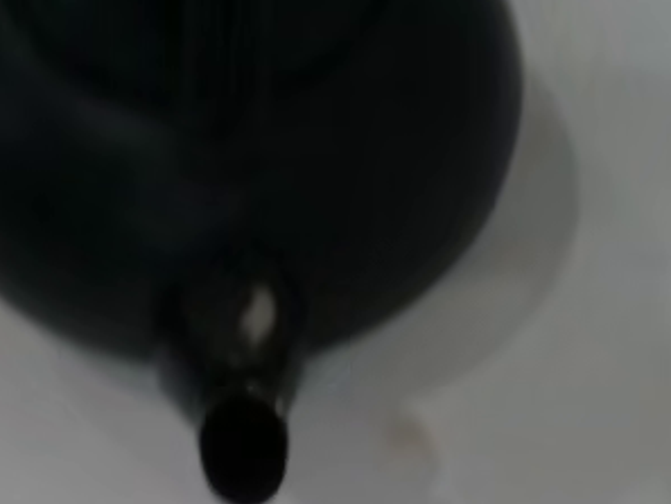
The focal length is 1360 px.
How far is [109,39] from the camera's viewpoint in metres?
0.25

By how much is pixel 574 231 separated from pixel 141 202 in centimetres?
12.0

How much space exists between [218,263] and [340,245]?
24mm

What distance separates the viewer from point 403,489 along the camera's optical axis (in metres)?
0.29

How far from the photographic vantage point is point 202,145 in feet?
0.79

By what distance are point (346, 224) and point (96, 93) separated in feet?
0.17

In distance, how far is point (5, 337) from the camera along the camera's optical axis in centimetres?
30.8

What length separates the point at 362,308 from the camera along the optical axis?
26.2cm

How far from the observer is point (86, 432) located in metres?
0.30

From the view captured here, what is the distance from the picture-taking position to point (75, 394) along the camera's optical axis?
301 mm

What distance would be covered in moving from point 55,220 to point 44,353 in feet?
0.20

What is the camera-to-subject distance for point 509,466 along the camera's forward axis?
29.2 centimetres

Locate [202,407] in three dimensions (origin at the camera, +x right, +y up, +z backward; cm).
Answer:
(-2.1, -2.5, -21.7)

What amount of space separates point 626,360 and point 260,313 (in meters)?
0.11

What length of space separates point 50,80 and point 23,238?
3.1cm

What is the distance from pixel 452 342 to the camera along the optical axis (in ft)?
1.01

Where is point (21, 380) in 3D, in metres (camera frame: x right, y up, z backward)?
(-0.069, -0.028, -0.303)

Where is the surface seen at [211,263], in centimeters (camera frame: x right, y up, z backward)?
(-2.2, -0.2, -24.2)
